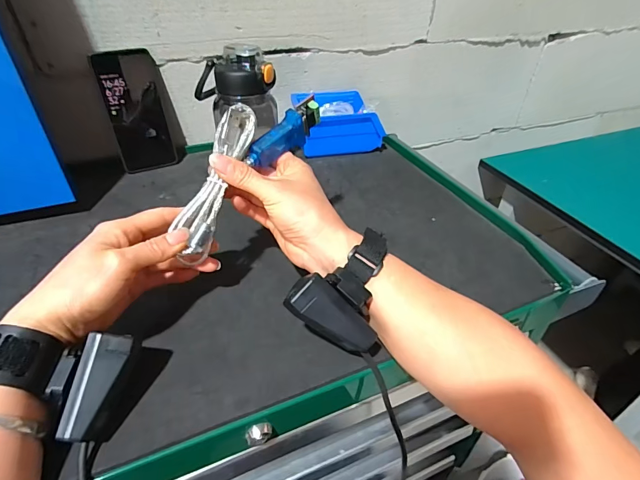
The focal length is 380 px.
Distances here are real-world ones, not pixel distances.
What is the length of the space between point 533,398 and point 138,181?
0.528 meters

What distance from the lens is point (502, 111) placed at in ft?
2.834

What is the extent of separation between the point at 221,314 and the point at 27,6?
0.443m

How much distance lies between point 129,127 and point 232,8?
34.8 centimetres

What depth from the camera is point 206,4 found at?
1.707ft

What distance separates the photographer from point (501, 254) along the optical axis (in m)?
0.429

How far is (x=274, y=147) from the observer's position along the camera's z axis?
349 millimetres

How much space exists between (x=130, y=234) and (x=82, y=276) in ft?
0.168

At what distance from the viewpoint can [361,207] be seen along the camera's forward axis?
501 mm

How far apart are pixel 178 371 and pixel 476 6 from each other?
764 millimetres

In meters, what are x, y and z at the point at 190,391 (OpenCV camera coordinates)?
(-0.100, 0.117, 0.291)

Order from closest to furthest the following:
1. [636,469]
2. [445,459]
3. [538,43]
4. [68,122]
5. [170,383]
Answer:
[636,469] < [170,383] < [68,122] < [445,459] < [538,43]

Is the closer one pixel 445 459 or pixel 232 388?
pixel 232 388

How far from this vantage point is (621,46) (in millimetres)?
916

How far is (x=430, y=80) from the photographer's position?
73.9 cm

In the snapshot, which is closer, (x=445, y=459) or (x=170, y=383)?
(x=170, y=383)

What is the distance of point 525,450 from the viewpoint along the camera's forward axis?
0.861ft

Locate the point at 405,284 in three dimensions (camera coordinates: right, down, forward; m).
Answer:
(0.067, 0.035, 0.296)

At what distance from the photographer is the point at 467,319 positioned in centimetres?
28.5

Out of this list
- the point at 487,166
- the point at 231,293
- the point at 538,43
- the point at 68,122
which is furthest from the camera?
the point at 487,166

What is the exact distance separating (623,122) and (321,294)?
1.248 metres

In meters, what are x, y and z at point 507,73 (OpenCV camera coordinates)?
(0.401, -0.355, 0.808)
